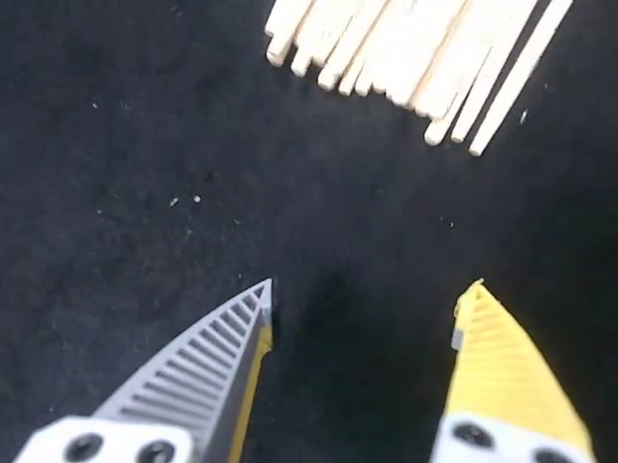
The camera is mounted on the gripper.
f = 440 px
> Please estimate how far the point at (15, 276) lies from the point at (539, 247).
Options: 0.24 metres | 0.17 metres
0.17 metres
> Please estimate how far the point at (304, 164) lies from the point at (587, 35).
Options: 0.10 metres | 0.07 metres
0.10 metres
> Please estimate how far the point at (97, 323) lies from the point at (286, 237).
Options: 0.07 metres | 0.04 metres
0.07 metres
> What is the distance between the camera and the point at (587, 35)?
Options: 0.08 metres | 0.15 metres | 0.02 metres | 0.04 metres
0.15 metres
> Check whether the distance from the camera to the point at (97, 323) exceeds 0.3 metres.
Options: No | Yes
No
> Tell me the distance between the camera and the point at (539, 247).
Options: 0.07 metres | 0.14 metres
0.14 metres
